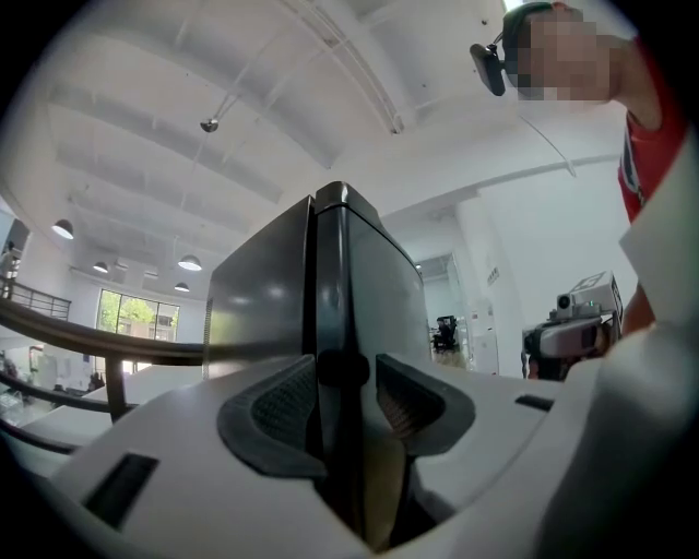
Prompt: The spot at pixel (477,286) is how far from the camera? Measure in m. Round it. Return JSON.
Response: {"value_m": 2.5}

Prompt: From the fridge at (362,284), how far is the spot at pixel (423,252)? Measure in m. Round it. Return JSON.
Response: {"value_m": 3.6}

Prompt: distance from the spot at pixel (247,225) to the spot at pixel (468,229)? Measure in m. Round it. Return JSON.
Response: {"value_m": 4.7}

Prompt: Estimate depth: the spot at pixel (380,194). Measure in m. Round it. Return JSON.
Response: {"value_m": 1.7}

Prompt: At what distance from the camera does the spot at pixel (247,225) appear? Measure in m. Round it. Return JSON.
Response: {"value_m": 3.6}

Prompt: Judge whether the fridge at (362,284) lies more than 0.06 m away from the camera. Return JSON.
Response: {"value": true}

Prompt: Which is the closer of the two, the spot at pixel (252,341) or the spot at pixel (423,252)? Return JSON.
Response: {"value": "spot at pixel (252,341)"}

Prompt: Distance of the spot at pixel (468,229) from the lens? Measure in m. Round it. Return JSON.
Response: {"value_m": 2.4}

